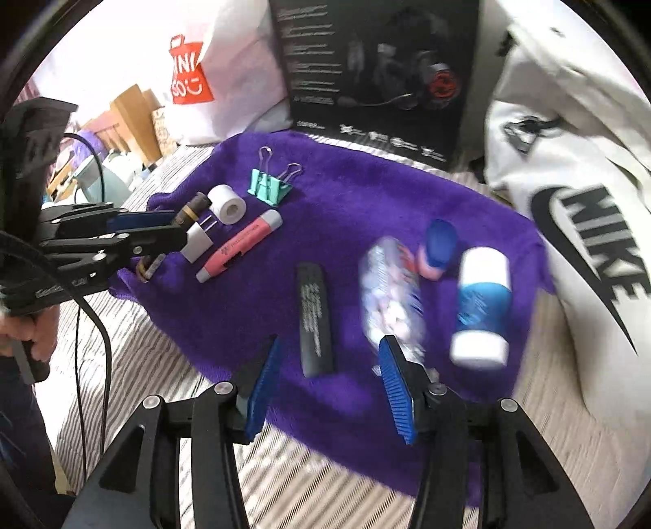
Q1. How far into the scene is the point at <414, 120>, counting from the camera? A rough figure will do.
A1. It's roughly 20 centimeters from the lens.

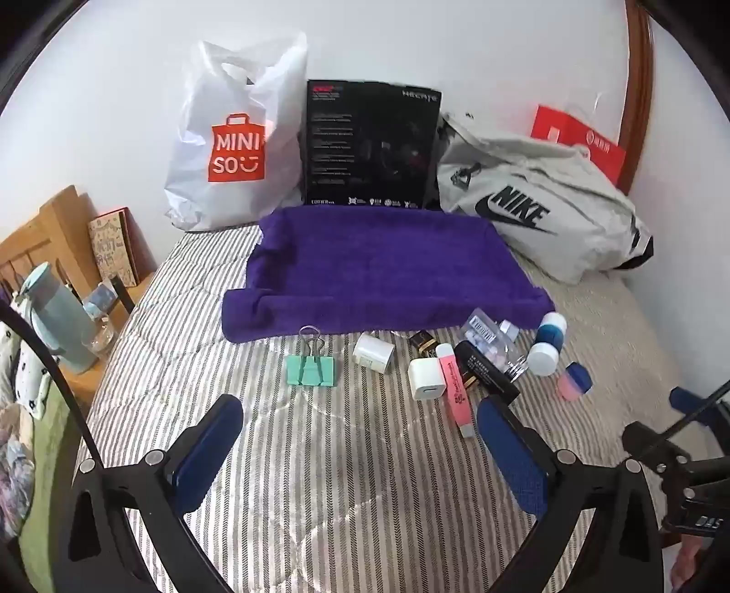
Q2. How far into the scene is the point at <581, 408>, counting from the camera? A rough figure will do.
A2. It's roughly 22 centimeters from the lens.

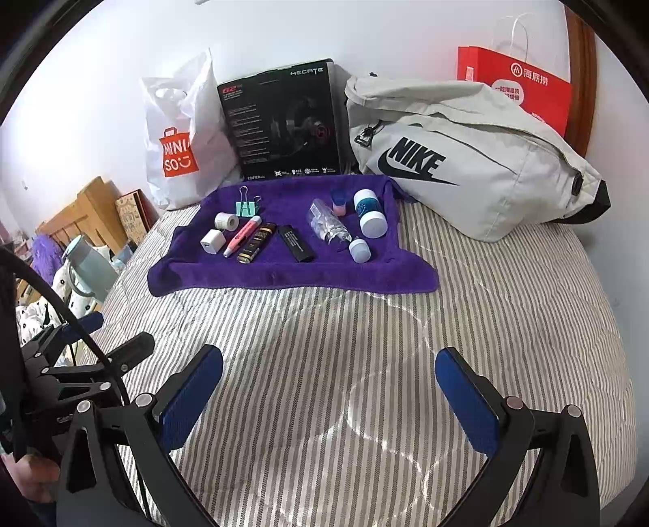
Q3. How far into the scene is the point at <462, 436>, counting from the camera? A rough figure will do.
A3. It's roughly 16 centimeters from the lens.

